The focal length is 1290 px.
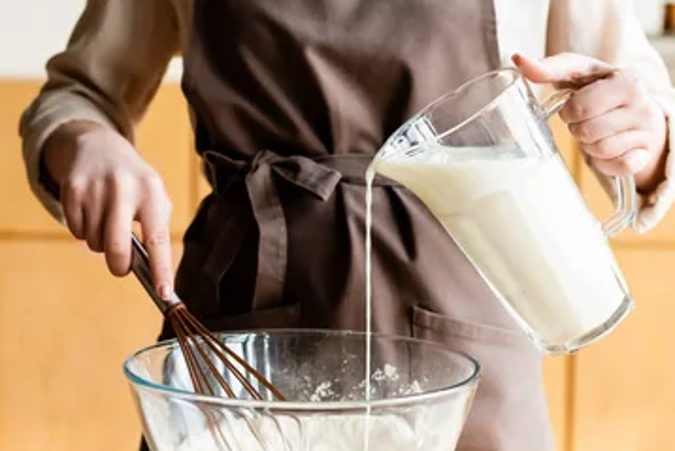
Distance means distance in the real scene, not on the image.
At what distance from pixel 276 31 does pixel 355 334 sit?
0.37m

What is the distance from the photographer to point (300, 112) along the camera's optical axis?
123 cm

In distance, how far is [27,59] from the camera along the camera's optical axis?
2797mm

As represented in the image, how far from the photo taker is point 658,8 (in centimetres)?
275

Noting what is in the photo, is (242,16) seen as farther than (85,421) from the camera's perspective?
No

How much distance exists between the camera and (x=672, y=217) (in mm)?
2373

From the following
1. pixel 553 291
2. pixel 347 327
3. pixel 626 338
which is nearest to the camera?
pixel 553 291

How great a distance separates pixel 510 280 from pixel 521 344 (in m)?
0.31

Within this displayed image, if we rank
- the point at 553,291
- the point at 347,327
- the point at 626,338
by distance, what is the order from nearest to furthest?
the point at 553,291 → the point at 347,327 → the point at 626,338

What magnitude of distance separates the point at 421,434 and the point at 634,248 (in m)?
1.64

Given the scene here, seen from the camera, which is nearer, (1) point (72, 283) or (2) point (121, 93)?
(2) point (121, 93)

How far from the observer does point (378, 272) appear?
1.21 m

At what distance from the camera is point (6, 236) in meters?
2.46

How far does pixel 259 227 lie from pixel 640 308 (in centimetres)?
135

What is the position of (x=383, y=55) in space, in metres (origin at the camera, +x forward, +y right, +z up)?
(1.21, 0.04, 0.16)

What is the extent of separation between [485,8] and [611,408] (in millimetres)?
1385

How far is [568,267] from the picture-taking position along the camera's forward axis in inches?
35.9

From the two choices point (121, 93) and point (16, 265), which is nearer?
point (121, 93)

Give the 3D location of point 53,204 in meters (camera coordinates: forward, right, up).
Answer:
(1.28, -0.28, 0.02)

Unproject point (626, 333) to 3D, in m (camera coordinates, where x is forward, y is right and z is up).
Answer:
(2.41, 0.54, -0.20)

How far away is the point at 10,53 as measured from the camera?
9.17ft

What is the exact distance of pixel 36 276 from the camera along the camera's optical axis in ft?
8.05

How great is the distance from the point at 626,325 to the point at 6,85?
1.24 meters
